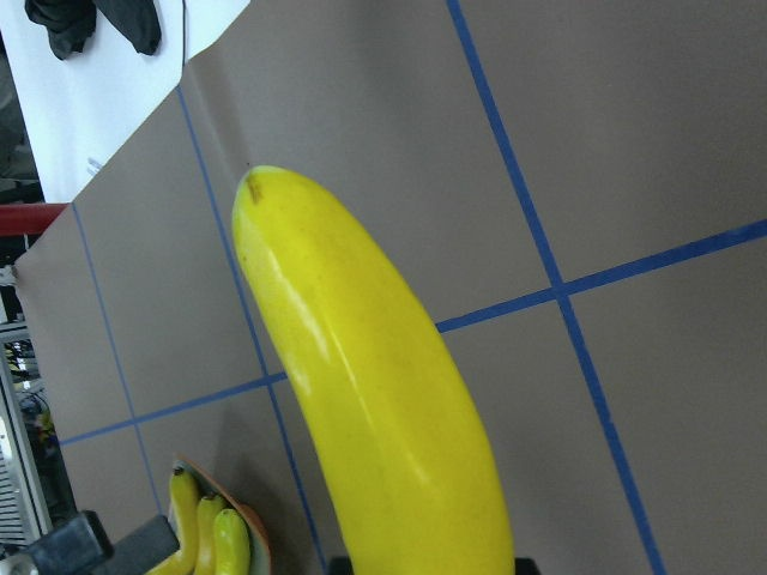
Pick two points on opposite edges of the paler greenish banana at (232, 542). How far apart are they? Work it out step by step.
Physical span ≈ 4.1 cm
Edge pixels: (215, 542), (248, 542)
Apparent span = 248 - 215 = 33 px
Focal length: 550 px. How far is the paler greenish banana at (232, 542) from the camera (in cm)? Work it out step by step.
Depth = focal length · physical span / apparent span = 550 · 4.1 / 33 = 68.3 cm
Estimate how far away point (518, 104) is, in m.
0.434
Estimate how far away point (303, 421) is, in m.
0.656
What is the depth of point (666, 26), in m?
0.361
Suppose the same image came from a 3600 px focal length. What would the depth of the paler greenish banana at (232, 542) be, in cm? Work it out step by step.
Depth = focal length · physical span / apparent span = 3600 · 4.1 / 33 = 447.3 cm
